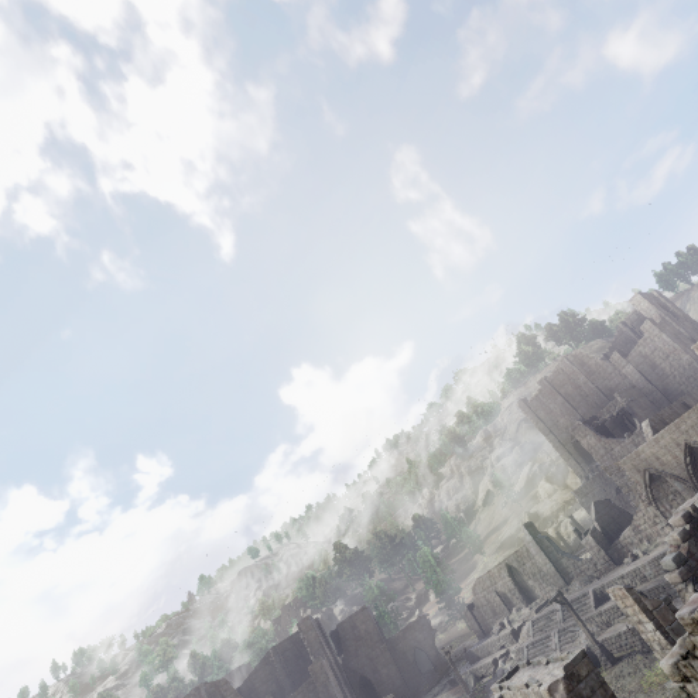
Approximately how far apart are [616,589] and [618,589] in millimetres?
90

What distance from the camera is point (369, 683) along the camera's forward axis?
184ft

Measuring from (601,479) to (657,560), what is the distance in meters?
23.8

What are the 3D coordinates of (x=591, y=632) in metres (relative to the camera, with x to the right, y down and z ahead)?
(17.15, 19.97, 30.76)

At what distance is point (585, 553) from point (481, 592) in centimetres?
1453

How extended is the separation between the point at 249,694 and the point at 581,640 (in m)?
36.3

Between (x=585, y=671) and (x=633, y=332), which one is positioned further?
(x=633, y=332)

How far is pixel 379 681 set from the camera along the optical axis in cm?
5136

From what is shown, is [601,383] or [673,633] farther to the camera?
[601,383]

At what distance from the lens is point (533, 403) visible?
61.3 meters

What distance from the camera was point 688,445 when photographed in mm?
28792

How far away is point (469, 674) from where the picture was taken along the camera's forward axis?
42190 millimetres

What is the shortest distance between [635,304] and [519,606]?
121 feet

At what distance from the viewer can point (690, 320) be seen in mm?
52328

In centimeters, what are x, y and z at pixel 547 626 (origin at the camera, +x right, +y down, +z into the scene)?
(1641, 2281, 3605)

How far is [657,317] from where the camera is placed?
50585mm

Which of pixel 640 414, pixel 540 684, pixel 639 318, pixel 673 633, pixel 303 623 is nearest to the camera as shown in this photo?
pixel 673 633

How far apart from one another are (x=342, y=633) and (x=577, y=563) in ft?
101

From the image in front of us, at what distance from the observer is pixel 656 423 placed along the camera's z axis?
33.7 meters

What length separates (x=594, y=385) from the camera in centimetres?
5375

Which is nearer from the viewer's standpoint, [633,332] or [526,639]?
[526,639]

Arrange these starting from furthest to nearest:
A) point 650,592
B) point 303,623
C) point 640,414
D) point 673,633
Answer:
1. point 303,623
2. point 640,414
3. point 650,592
4. point 673,633

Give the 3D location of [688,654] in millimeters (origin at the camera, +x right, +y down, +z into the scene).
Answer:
(7518, 6752, 9514)
